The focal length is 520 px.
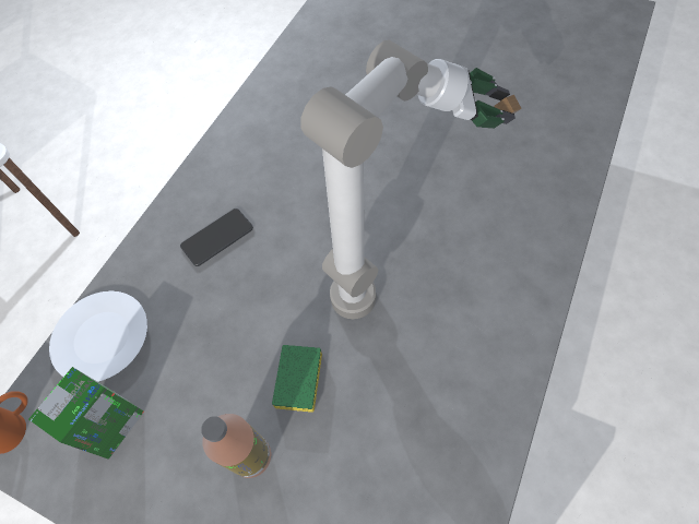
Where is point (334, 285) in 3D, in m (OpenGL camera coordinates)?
(-0.027, -0.043, -0.960)

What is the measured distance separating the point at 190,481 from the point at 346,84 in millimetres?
932

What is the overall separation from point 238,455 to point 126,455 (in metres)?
0.280

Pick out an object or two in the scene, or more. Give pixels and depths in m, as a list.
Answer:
- bottle (235, 445): 0.697 m
- plate (98, 335): 0.972 m
- phone (216, 237): 1.060 m
- box (86, 415): 0.762 m

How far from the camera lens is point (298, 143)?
3.881ft

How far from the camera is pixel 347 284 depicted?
848 millimetres

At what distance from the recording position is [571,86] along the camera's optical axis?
1219mm

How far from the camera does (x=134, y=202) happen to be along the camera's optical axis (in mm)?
2052

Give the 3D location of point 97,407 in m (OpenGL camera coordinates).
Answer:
(-0.377, -0.219, -0.778)

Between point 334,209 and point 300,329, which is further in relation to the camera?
point 300,329

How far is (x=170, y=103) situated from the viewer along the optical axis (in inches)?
91.19

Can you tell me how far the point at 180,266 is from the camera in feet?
3.413

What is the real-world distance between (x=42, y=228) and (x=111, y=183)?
31.0 centimetres

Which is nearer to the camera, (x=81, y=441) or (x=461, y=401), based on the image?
(x=81, y=441)

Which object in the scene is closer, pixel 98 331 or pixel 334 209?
pixel 334 209

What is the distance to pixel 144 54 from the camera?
2.493m

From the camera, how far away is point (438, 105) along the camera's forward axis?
84.0 centimetres

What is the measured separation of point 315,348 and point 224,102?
170.8 centimetres
